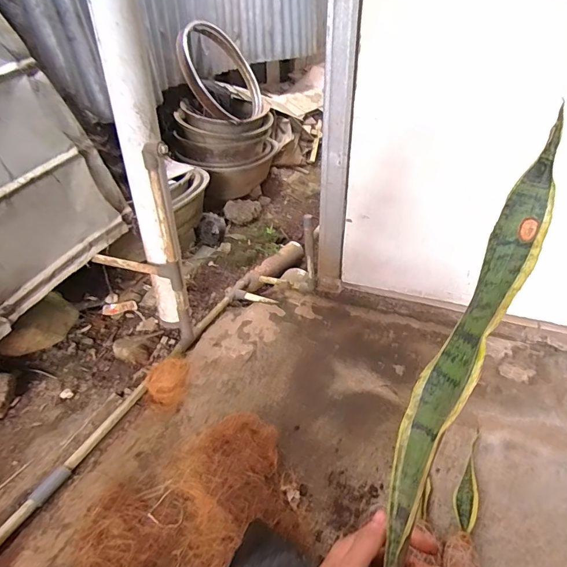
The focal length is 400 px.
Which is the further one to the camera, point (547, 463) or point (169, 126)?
point (169, 126)

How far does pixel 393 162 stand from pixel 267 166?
3.740ft

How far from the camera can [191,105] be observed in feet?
6.18

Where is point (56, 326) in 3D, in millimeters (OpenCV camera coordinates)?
(-601, 115, 1134)

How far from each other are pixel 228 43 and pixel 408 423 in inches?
86.09

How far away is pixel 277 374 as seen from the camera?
106.9 centimetres

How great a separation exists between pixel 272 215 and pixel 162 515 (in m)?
1.46

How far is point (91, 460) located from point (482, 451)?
841 mm

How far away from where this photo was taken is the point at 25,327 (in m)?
1.07

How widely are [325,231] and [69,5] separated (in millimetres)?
893

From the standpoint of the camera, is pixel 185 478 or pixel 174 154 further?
pixel 174 154

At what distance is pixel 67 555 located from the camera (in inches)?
29.02

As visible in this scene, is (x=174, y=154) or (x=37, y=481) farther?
(x=174, y=154)

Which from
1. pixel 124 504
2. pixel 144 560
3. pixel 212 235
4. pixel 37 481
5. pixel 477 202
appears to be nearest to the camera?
pixel 144 560

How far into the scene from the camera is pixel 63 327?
3.764ft

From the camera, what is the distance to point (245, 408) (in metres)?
0.98

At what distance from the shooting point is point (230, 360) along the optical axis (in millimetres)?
1125

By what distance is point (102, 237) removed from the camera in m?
1.17

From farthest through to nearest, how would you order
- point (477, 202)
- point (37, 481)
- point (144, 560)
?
point (477, 202)
point (37, 481)
point (144, 560)

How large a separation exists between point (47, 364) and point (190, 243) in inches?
27.83

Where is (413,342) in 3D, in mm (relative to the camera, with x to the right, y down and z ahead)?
(384, 174, 1138)

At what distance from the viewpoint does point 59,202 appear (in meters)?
1.08

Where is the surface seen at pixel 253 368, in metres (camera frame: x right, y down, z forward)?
(-0.076, 0.231, 1.094)
